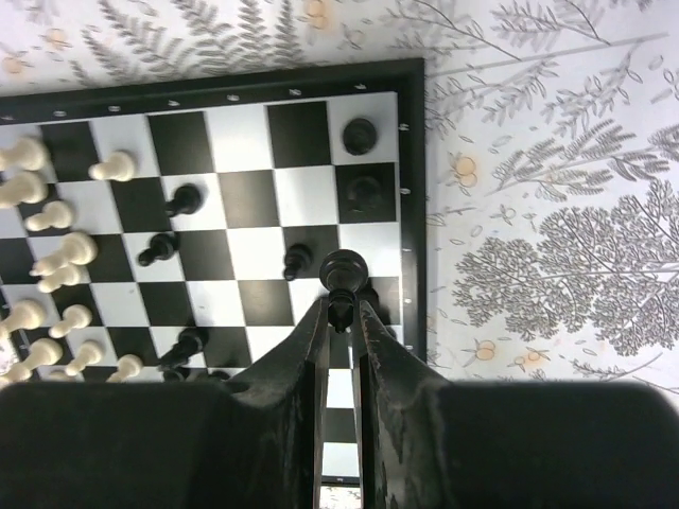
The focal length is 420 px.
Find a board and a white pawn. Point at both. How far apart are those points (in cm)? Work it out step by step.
Board: pixel (256, 138), depth ≈ 21.1 cm
White pawn: pixel (76, 317), depth ≈ 25.9 cm
Difference across the image ≈ 15.8 cm
Depth difference = 25.9 − 21.1 = 4.8 cm
Distance = √(difference across the image² + depth difference²) = √(15.8² + 4.8²) = 16.5 cm
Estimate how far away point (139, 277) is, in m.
0.25
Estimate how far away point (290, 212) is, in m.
0.22
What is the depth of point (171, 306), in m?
0.26
